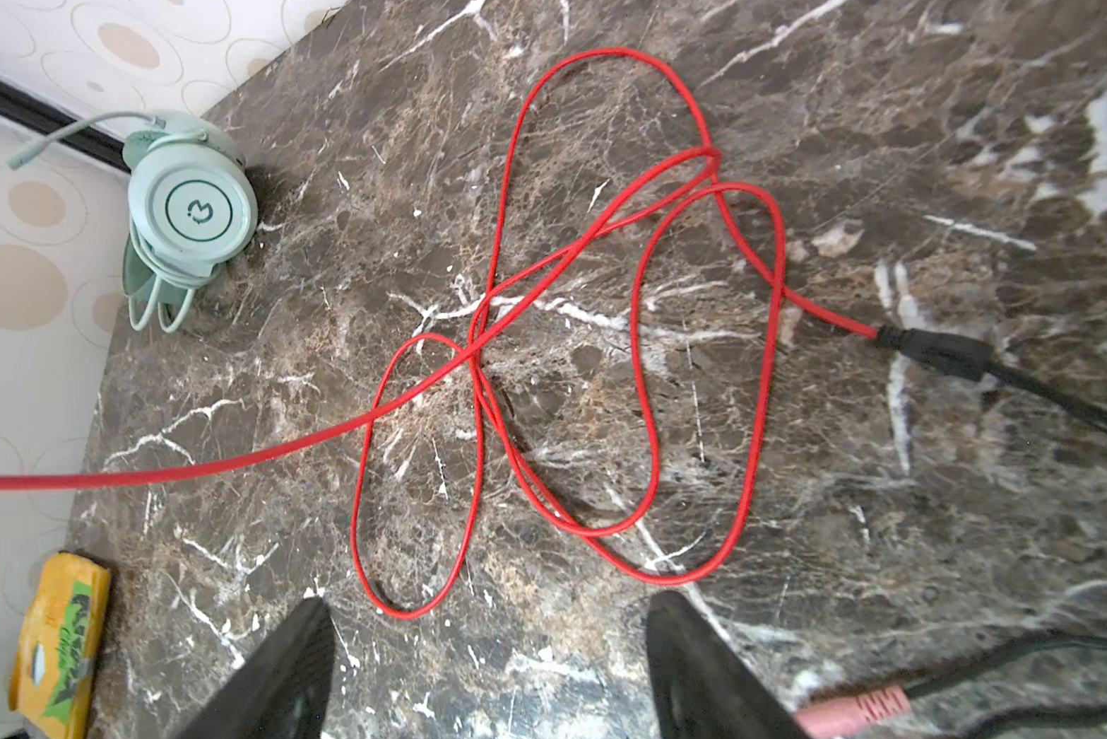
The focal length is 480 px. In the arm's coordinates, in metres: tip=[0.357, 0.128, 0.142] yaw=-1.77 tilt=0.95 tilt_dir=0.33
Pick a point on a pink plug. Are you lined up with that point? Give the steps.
Pink plug: at (833, 718)
Going straight down, the gripper lands at: (670, 561)
Gap right in the image ≈ 0.047 m
Gap up in the image ≈ -0.041 m
Image right, in the arm's axes = (cos(yaw), sin(yaw)) = (cos(-1.77), sin(-1.77)) = (-0.198, -0.980)
Image up, in the arm's axes = (-sin(yaw), cos(yaw)) = (0.980, -0.198)
Move = gap right × image right + gap up × image up = 0.047 × (-0.198, -0.980) + (-0.041) × (0.980, -0.198) = (-0.049, -0.038) m
New position = tip + move = (0.357, 0.128) + (-0.049, -0.038) = (0.308, 0.090) m
Distance to move = √((-0.049)² + (-0.038)²) = 0.062 m
Lined up (within 0.02 m)? 0.062 ≥ 0.02, so no
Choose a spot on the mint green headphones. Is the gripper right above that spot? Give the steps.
Mint green headphones: at (192, 200)
Going straight down, the gripper lands at: (670, 561)
Gap right in the image ≈ -0.358 m
Gap up in the image ≈ 0.263 m
Image right, in the arm's axes = (cos(yaw), sin(yaw)) = (cos(-1.77), sin(-1.77)) = (-0.198, -0.980)
Image up, in the arm's axes = (-sin(yaw), cos(yaw)) = (0.980, -0.198)
Move = gap right × image right + gap up × image up = -0.358 × (-0.198, -0.980) + 0.263 × (0.980, -0.198) = (0.329, 0.299) m
New position = tip + move = (0.357, 0.128) + (0.329, 0.299) = (0.686, 0.427) m
Distance to move = √(0.329² + 0.299²) = 0.445 m
Lined up (within 0.02 m)? 0.445 ≥ 0.02, so no
